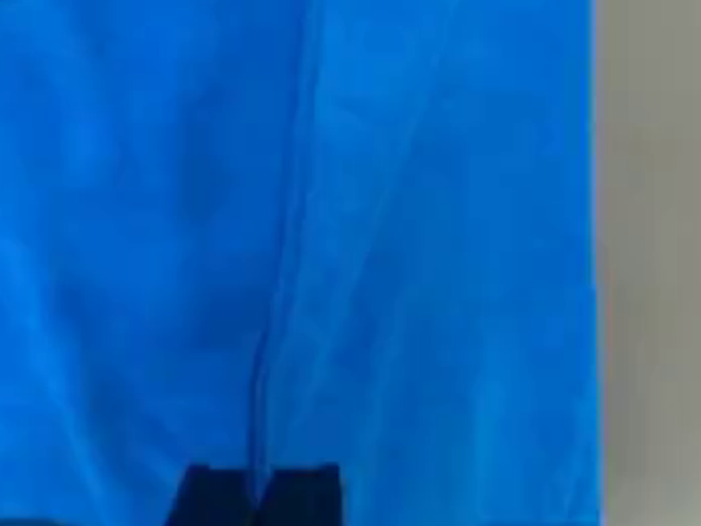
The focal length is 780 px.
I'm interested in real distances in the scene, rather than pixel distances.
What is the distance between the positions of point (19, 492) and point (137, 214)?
5.51 inches

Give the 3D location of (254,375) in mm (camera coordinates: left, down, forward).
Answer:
(42, 49, 338)

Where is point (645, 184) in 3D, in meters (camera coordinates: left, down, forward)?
(-0.127, -0.034, 0.343)

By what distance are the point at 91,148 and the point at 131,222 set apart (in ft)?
0.112

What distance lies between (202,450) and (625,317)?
20.1 centimetres

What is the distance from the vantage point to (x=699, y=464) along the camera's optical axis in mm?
386

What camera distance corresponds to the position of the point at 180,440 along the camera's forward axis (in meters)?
0.345

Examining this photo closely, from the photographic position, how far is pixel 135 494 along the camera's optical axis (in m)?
0.349

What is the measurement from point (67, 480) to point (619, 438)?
0.844 ft

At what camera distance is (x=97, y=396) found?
33.5cm

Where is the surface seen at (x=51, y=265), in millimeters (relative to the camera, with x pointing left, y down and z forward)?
(125, 1, 318)

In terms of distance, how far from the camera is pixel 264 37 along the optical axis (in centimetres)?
30.5

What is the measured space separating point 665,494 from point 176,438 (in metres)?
0.239

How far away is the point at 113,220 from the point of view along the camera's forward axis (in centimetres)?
31.7

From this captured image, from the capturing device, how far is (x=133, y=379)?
335 mm

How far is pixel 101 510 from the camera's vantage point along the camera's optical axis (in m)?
0.349

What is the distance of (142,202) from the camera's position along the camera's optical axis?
1.038 ft

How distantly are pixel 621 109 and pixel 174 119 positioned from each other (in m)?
0.186
